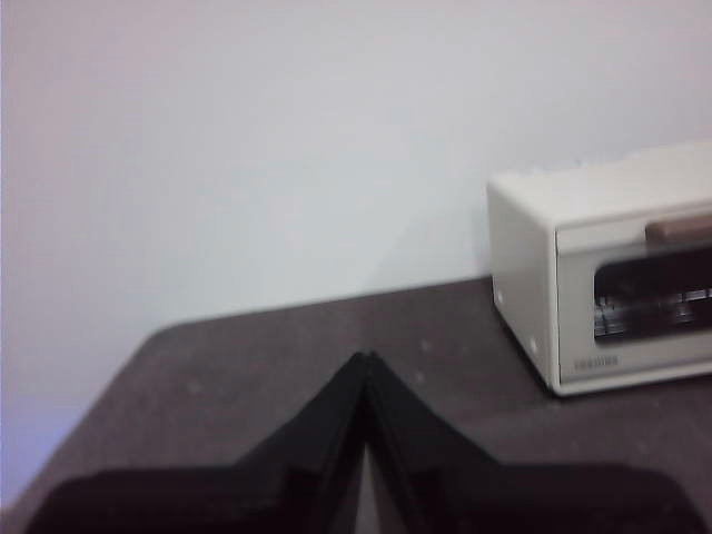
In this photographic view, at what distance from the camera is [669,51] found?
0.73 m

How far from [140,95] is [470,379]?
0.61 meters

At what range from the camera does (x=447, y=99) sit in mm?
749

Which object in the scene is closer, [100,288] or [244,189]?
[244,189]

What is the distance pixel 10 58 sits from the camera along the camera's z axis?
2.384 ft

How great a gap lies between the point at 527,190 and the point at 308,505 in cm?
50.0

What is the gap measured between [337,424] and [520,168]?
0.76m

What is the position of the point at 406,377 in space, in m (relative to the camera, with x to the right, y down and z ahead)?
(0.051, 0.132, 0.606)

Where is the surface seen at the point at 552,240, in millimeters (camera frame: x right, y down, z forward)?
(161, -23, 433)

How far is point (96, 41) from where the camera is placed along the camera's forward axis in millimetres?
721

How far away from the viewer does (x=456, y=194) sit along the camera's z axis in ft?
2.64

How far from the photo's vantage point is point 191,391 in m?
0.66

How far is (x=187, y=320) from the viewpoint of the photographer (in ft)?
2.88

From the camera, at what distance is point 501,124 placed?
2.505 feet

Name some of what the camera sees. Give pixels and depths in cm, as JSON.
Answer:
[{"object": "oven", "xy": [606, 273], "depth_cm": 44.8}]

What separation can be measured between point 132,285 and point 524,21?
733 millimetres

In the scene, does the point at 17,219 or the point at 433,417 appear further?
the point at 17,219
